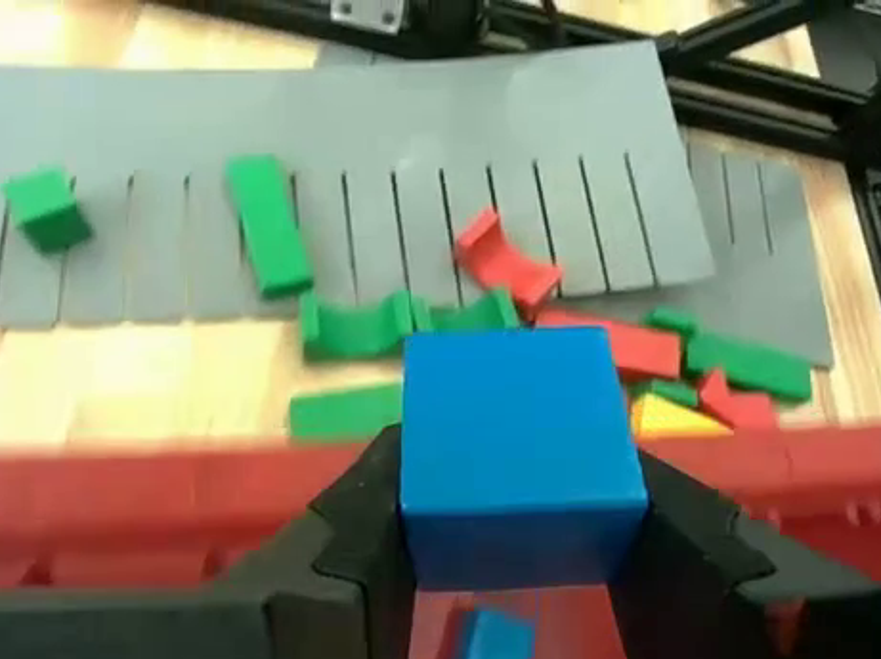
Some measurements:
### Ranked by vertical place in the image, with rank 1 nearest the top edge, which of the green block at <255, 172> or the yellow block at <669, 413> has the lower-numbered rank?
the green block

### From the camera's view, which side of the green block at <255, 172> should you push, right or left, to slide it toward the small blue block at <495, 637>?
left

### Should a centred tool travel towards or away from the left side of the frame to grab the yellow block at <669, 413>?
away from

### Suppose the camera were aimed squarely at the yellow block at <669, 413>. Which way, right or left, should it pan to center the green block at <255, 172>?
left

